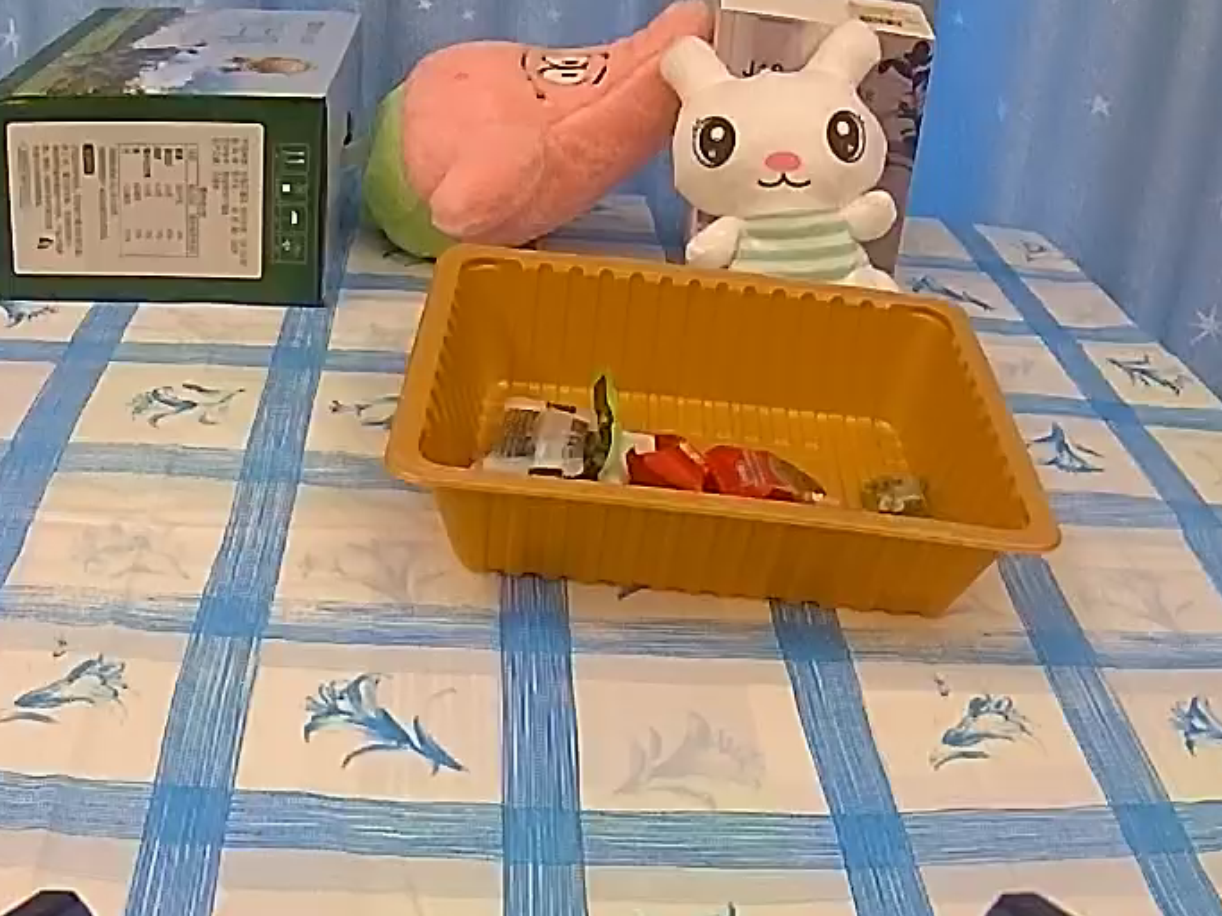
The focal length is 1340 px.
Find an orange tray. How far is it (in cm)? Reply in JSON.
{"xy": [848, 381], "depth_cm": 69.7}
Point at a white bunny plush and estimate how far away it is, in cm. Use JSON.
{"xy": [779, 154], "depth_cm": 72.9}
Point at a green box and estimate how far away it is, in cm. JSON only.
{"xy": [163, 147], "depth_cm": 71.7}
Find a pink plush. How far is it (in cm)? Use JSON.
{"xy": [501, 138], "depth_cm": 78.6}
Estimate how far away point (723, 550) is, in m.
0.552
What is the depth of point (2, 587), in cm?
53.9
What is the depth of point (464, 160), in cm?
78.0
